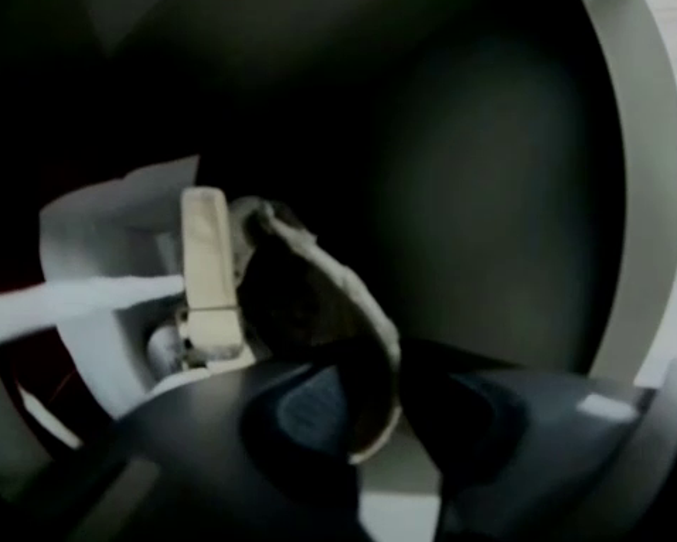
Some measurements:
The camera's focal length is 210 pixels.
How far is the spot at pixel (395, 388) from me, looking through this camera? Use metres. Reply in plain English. The estimated depth of the spot at pixel (395, 388) from the camera is 0.102 m.
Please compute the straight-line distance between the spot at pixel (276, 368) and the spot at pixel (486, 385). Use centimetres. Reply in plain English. The distance separating the spot at pixel (276, 368) and the spot at pixel (486, 385) is roughly 6.9 cm.
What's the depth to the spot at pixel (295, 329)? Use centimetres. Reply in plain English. From the viewpoint of this photo, the spot at pixel (295, 329) is 14.1 cm away.
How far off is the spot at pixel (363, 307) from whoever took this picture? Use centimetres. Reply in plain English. The camera sees the spot at pixel (363, 307) at a depth of 9.6 cm.
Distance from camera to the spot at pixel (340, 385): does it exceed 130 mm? No
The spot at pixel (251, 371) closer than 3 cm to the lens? No
